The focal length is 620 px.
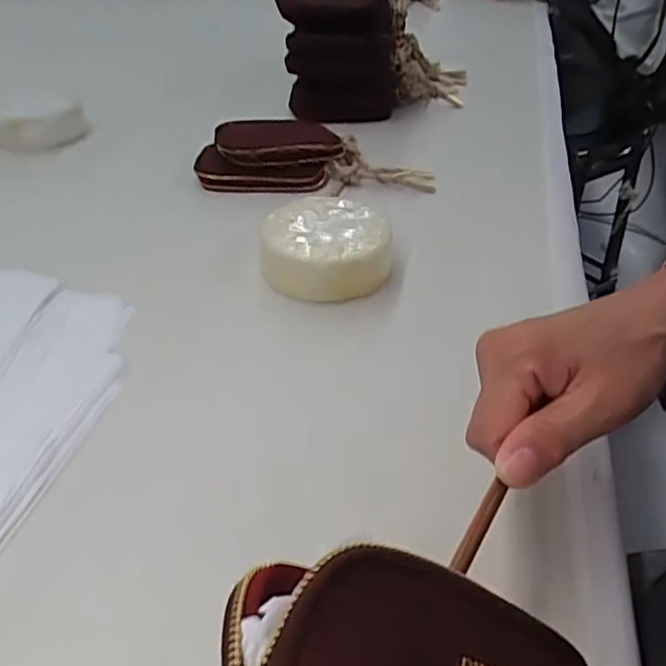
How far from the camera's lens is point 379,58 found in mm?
704

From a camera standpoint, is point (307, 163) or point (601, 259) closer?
point (307, 163)

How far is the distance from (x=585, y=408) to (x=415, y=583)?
0.416 ft

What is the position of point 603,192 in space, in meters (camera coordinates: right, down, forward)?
(0.652, -0.339, 1.501)

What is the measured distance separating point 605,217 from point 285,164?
1.26m

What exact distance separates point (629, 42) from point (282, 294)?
4.671ft

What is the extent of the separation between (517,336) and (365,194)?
14.36 inches

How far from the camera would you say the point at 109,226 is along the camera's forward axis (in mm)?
963

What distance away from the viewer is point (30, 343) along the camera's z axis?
385 millimetres

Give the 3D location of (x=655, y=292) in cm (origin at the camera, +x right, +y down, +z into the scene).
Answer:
(14.9, -1.9, 28.9)

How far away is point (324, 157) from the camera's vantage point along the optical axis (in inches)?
23.61

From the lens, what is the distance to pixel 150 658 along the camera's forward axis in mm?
364

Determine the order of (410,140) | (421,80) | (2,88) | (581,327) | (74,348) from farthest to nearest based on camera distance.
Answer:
(2,88), (410,140), (421,80), (74,348), (581,327)

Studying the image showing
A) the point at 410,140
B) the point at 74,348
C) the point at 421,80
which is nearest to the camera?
the point at 74,348

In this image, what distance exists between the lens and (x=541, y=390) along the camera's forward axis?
0.871 feet

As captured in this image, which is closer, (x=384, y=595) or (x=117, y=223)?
(x=384, y=595)

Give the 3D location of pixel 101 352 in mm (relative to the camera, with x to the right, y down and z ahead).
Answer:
(-145, 12, 391)

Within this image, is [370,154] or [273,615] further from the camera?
[370,154]

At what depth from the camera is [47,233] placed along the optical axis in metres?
0.99

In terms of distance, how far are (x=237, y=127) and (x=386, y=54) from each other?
223 mm

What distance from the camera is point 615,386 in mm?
253

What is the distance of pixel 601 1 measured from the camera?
1407 millimetres

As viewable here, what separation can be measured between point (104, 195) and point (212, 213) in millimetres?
162
